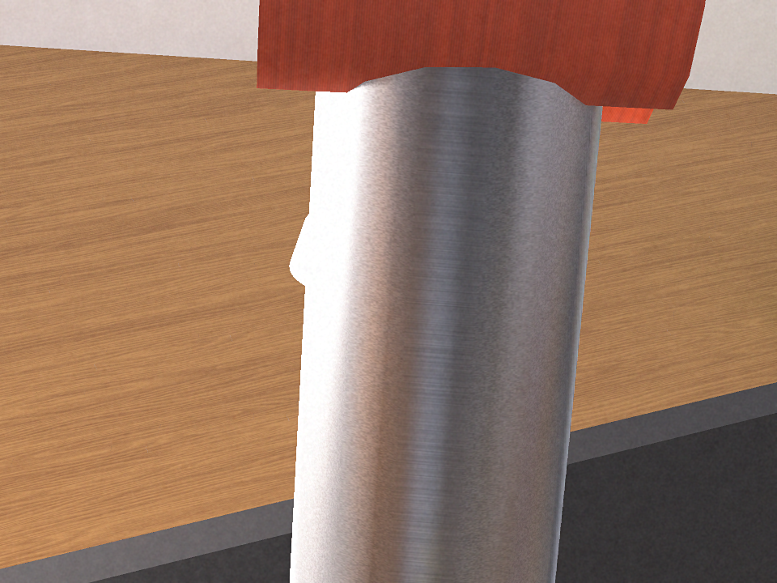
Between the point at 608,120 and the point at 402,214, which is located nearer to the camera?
the point at 402,214

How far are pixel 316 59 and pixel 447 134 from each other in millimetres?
42

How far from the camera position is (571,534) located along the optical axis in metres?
0.974

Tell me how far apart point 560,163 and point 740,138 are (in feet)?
8.880

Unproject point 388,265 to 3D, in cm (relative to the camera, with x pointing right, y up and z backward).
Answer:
(0.0, 0.7, -63.6)

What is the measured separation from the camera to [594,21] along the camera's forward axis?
0.598 meters

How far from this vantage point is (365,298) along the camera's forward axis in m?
0.643

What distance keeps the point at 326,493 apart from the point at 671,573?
382 mm

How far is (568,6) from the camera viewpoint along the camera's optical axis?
59.4cm

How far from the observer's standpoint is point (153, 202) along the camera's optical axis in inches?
119.05

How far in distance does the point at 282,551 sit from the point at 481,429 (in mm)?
269

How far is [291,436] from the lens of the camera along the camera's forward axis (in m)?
2.601

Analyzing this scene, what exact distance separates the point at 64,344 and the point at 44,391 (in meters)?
0.101

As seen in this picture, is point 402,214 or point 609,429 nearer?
point 402,214

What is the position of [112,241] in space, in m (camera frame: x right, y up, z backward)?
(-0.364, 0.066, -2.932)

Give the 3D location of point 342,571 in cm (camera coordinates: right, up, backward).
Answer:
(-1.4, -8.5, -67.5)

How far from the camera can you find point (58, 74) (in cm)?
331.3

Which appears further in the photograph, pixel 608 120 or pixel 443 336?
pixel 608 120

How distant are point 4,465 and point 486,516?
1919 mm

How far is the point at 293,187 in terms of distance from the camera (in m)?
3.082

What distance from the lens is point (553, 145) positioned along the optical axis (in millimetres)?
627
